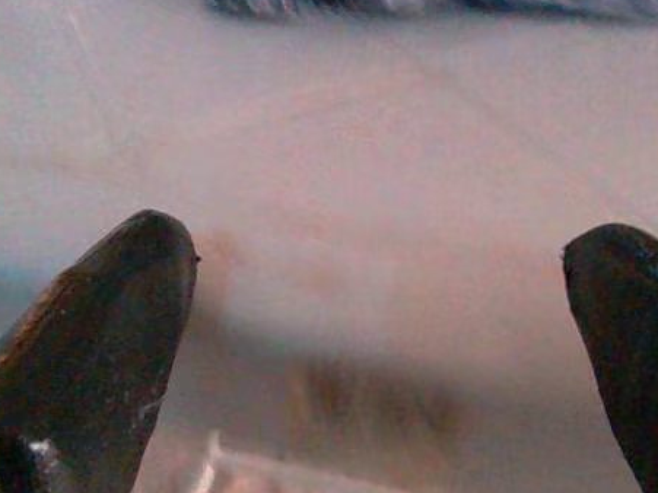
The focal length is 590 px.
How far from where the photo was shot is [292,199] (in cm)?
13.9

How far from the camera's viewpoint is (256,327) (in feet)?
0.370

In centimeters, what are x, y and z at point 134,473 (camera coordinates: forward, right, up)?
(8.5, -2.7, -3.2)

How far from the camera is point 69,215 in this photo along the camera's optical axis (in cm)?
12.9

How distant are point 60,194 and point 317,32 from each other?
12.2 cm

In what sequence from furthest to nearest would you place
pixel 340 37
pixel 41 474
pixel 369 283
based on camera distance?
pixel 340 37
pixel 369 283
pixel 41 474

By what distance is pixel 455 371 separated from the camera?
0.110m

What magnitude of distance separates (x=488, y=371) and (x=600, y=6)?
0.220m

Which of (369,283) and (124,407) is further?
(369,283)

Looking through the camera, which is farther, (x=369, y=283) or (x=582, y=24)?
(x=582, y=24)

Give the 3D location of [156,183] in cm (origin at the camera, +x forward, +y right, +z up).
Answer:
(14.0, -4.1, 1.5)

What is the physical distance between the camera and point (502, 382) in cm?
10.7

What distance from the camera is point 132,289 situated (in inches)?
3.00

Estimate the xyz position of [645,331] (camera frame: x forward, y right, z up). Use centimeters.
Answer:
(7.8, 4.1, -1.1)

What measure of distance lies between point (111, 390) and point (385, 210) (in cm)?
8.2

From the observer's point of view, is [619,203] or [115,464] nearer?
[115,464]

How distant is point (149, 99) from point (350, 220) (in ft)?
0.259

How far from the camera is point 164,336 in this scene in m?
0.088

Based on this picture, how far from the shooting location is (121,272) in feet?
0.251

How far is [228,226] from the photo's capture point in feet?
0.425

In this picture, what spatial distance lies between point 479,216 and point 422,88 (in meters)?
0.072

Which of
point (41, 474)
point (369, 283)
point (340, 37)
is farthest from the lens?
point (340, 37)

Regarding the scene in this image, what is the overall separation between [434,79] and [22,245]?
13.9cm
